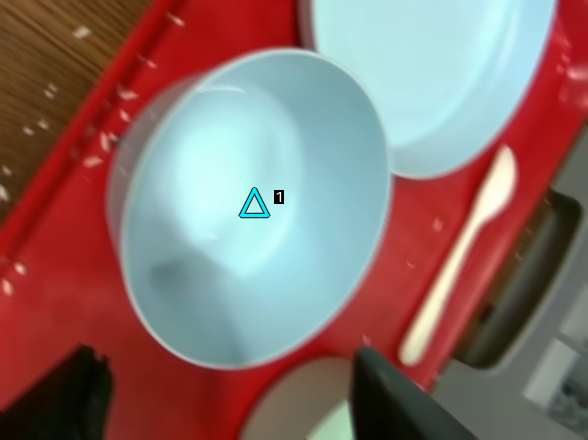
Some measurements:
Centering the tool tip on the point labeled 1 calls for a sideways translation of one centimetre to the right.
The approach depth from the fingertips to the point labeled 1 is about fourteen centimetres.
